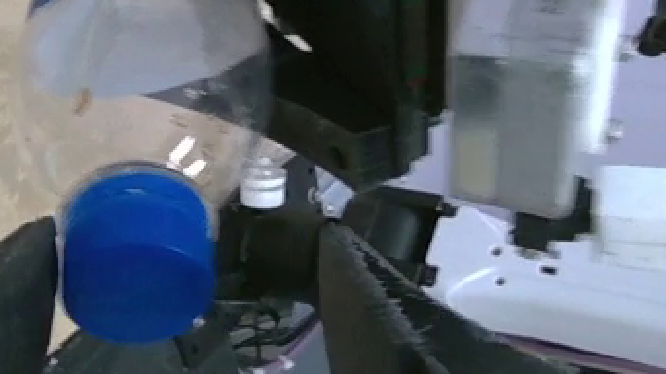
**Question:** How far back from the lens is the blue bottle cap @ (139, 254)? Report lengths in millimeters.
**Answer:** About 135 mm.

**Question:** Tell me the sideways offset of the blue bottle cap @ (139, 254) relative to the end effector. Report lengths in millimeters.
**Answer:** 7 mm left.

